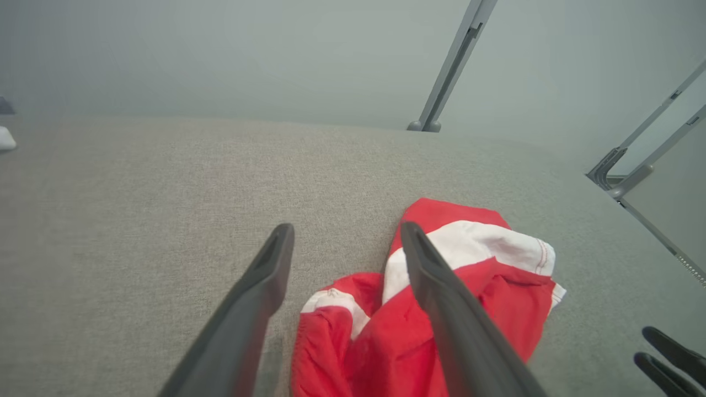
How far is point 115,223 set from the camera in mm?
205

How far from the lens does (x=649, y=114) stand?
0.981 m

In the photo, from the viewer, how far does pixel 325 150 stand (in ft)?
1.125

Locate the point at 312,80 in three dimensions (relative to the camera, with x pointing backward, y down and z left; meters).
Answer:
(-0.616, -0.298, 0.091)

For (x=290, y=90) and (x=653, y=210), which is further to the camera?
(x=653, y=210)

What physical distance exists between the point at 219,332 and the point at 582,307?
33.0cm

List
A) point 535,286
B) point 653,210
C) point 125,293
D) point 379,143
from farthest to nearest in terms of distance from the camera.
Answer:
point 653,210
point 379,143
point 535,286
point 125,293

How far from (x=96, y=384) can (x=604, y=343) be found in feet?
1.275

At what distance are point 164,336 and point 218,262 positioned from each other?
57mm

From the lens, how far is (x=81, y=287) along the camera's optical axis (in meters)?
0.169

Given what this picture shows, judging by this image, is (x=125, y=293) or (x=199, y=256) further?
(x=199, y=256)

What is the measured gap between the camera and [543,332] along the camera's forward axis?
229 millimetres

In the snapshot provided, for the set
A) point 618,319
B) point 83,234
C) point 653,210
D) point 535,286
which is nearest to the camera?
point 83,234

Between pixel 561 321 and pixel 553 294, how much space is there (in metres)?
0.024

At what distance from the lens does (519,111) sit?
2.763 ft

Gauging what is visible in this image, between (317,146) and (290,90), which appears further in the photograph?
(290,90)

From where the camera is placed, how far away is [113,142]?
276 millimetres

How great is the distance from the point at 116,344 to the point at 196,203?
0.119 meters

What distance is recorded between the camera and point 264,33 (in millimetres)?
524

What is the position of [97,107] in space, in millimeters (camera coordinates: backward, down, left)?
(-534, -214, 526)

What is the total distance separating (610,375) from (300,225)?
0.995 feet

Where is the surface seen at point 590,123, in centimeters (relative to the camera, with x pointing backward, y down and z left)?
(-95.2, -31.9, -86.8)

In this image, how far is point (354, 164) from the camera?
1.087 ft
